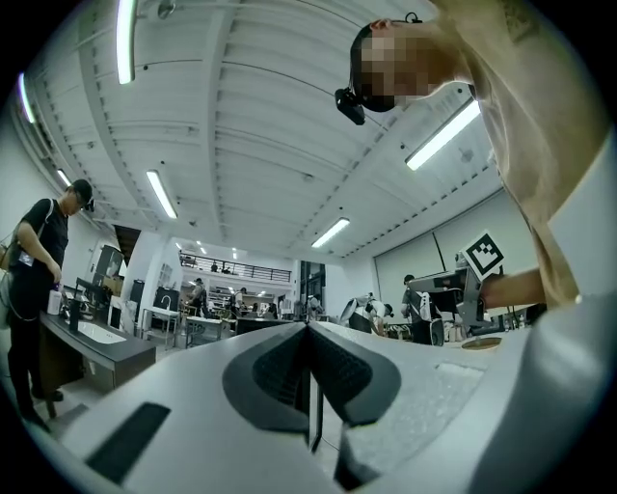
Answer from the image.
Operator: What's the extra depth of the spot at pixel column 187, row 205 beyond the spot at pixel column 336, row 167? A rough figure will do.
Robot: 49 cm
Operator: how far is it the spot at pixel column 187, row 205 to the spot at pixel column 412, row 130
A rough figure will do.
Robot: 430 cm
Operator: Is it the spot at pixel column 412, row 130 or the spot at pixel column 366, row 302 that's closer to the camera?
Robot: the spot at pixel column 412, row 130
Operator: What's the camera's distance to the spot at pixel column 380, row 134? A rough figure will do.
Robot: 156 cm
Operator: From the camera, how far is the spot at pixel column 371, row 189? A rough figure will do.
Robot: 249 cm
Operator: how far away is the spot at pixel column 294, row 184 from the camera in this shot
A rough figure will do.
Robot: 240 cm
